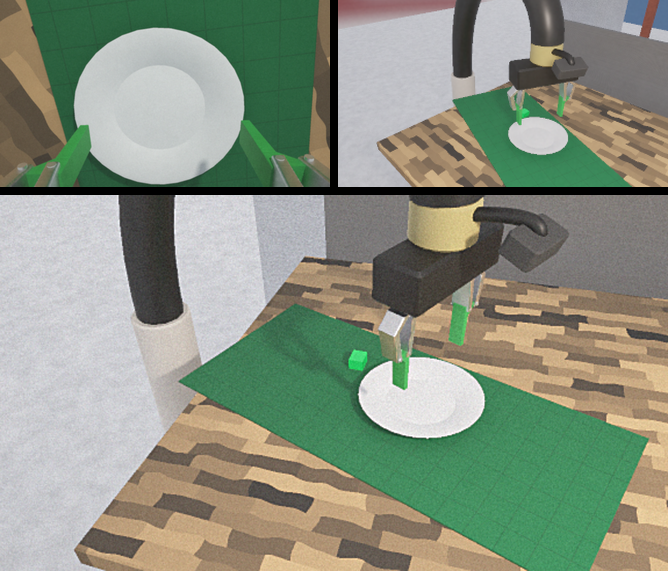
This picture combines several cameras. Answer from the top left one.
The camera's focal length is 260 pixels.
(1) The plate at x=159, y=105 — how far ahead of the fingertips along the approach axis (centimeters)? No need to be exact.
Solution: 7 centimeters
